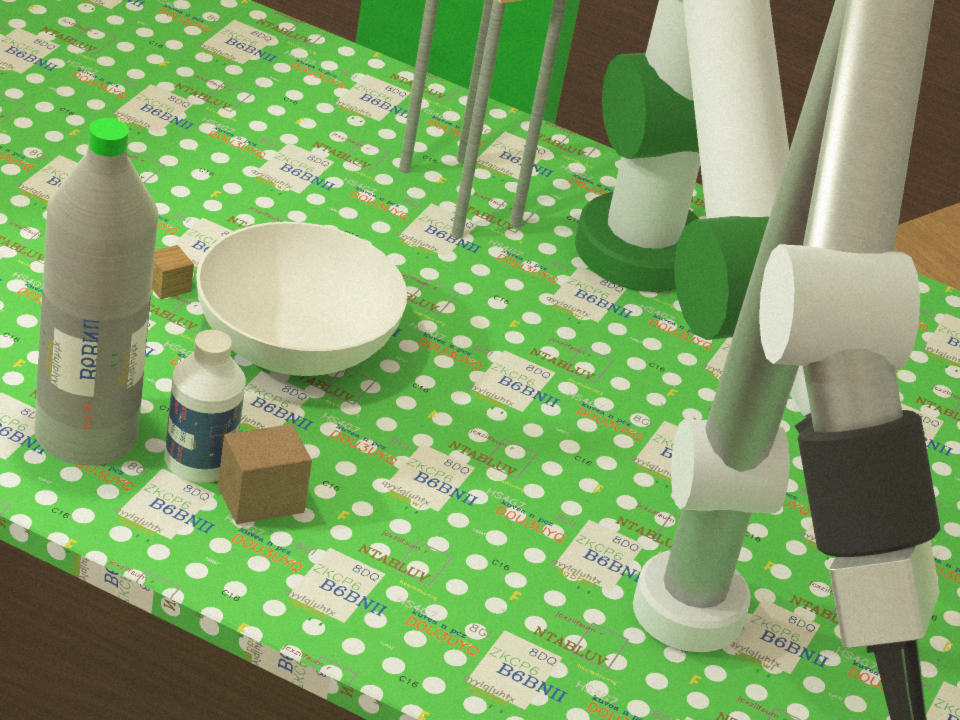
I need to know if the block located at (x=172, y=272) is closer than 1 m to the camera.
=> no
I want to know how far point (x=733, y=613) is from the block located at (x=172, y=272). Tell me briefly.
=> Between point (x=733, y=613) and the block located at (x=172, y=272), the distance is 0.62 m.
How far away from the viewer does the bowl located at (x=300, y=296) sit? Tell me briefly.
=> The bowl located at (x=300, y=296) is at a depth of 2.36 m.
